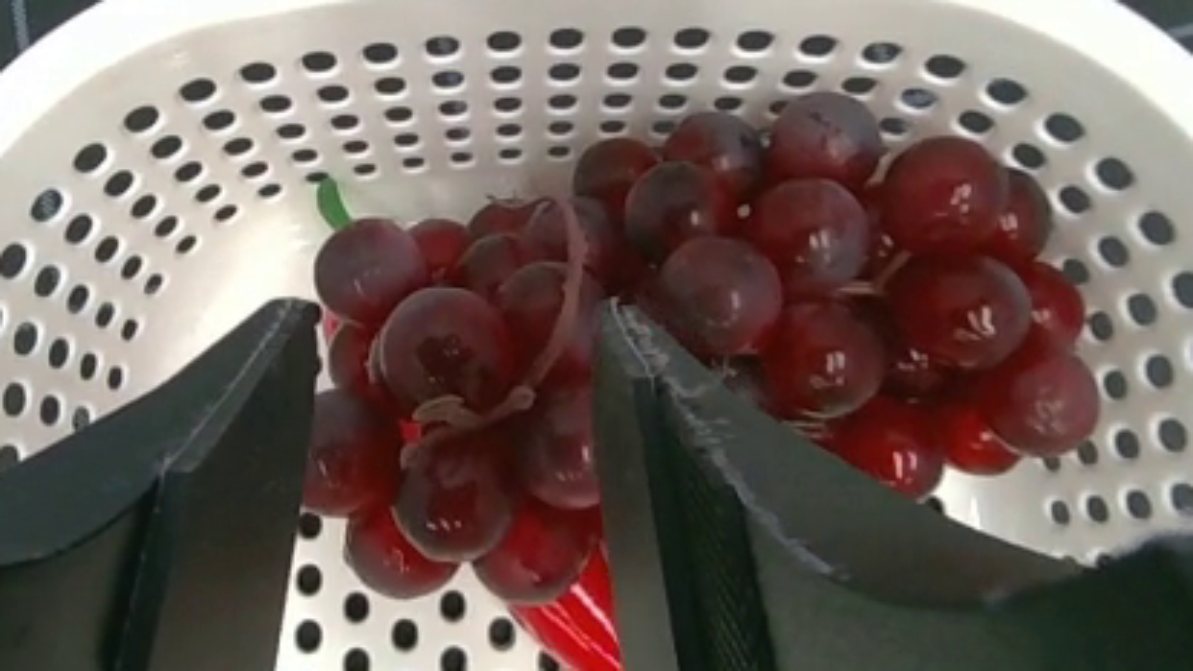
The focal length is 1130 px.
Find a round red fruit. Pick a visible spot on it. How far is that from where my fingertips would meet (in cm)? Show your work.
Where the fingertips would meet: at (447, 339), depth ≈ 14.9 cm
Round red fruit: at (946, 188), depth ≈ 19.0 cm
Forward = object depth - fingertip depth = 19.0 - 14.9 = 4.1 cm
Right of the fingertips ≈ 8.3 cm
Down from the fingertips ≈ -2.0 cm
Straight-line distance = sqrt(forward^2 + right^2 + down^2) = sqrt(4.1^2 + 8.3^2 + (-2.0)^2) = 9.5 cm
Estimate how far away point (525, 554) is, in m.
0.178
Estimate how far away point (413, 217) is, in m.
0.266
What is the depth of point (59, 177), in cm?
20.4
